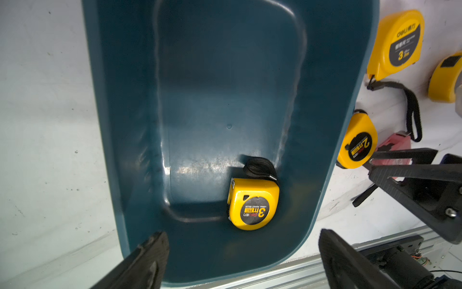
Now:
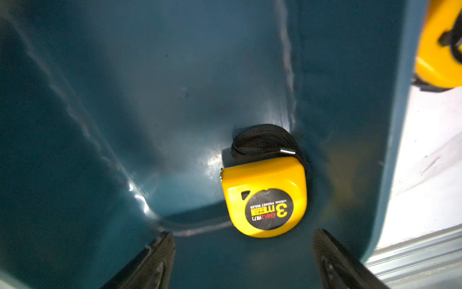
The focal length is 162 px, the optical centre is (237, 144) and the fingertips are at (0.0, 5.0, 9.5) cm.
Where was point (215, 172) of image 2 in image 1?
[223, 179]
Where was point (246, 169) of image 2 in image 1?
[249, 181]
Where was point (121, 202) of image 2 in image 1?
[153, 182]
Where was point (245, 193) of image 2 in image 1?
[246, 196]
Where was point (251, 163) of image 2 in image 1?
[251, 179]
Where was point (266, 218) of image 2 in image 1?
[251, 216]
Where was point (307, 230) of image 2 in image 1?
[270, 229]
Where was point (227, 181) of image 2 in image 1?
[238, 186]
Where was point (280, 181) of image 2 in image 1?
[266, 194]
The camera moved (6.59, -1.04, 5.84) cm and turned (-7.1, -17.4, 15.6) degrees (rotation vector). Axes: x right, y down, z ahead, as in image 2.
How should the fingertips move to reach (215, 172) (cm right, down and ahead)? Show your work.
Same point in image 1: (223, 179)
Lens distortion: small
With the camera's turn undone = (223, 179) rotated by (7.1, 17.4, -15.6) degrees = (279, 155)
Disparity in x = 279 - 215 = 64 px
Pixels from centre = 279 - 237 = 42 px
Depth = (focal length * move right - pixels from centre * move ahead) / disparity = (162 * 6.59 - 42 * 5.84) / 64 = (1067.58 - 245.28) / 64 = 822.3 / 64 = 12.8 cm
Right of the camera = (x - centre x) * depth / focal length = (215 - 237) * 12.8 / 162 = -1.7 cm
Down from the camera = (y - centre y) * depth / focal length = (172 - 144) * 12.8 / 162 = 2.2 cm
From the fingertips = (right, down, depth) - fingertips = (-1.7, 2.2, 12.8) - (0.0, 5.0, 9.5) = (-1.7, -2.8, 3.3) cm
Between the fingers? no
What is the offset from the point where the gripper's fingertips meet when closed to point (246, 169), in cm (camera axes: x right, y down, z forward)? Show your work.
Same point in image 1: (249, 181)
Lens distortion: small
With the camera's turn undone = (249, 181) rotated by (7.1, 17.4, -15.6) degrees = (308, 151)
Disparity in x = 308 - 246 = 62 px
Pixels from centre = 308 - 237 = 71 px
Depth = (focal length * move right - pixels from centre * move ahead) / disparity = (162 * 6.59 - 71 * 5.84) / 62 = (1067.58 - 414.64) / 62 = 652.94 / 62 = 10.5 cm
Right of the camera = (x - centre x) * depth / focal length = (246 - 237) * 10.5 / 162 = 0.6 cm
Down from the camera = (y - centre y) * depth / focal length = (169 - 144) * 10.5 / 162 = 1.6 cm
From the fingertips = (right, down, depth) - fingertips = (0.6, 1.6, 10.5) - (0.0, 5.0, 9.5) = (0.6, -3.4, 1.0) cm
Between the fingers? no
